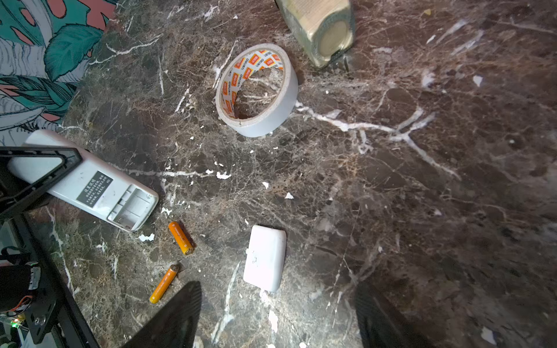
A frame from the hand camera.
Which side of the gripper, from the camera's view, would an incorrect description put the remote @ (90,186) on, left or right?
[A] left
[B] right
B
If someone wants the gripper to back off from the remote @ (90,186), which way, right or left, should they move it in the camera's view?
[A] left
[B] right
B
